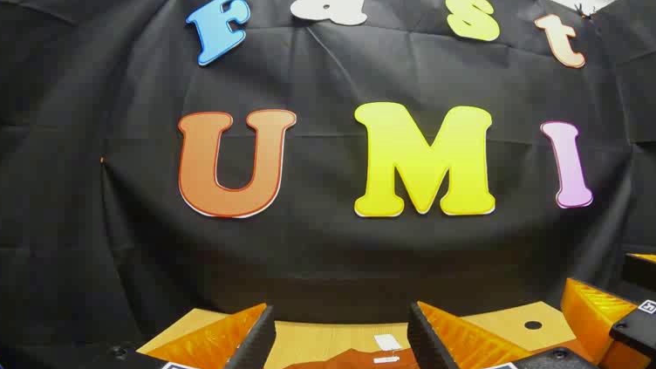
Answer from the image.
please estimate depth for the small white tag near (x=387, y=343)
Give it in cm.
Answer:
55.6 cm
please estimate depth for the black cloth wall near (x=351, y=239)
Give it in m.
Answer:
0.632 m
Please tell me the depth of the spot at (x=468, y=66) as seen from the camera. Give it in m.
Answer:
0.647 m
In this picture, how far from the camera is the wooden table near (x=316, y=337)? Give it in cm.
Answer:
60.4 cm
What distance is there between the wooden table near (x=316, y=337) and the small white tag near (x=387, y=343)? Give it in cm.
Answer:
17.9 cm
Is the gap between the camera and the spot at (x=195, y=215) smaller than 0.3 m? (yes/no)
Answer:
No
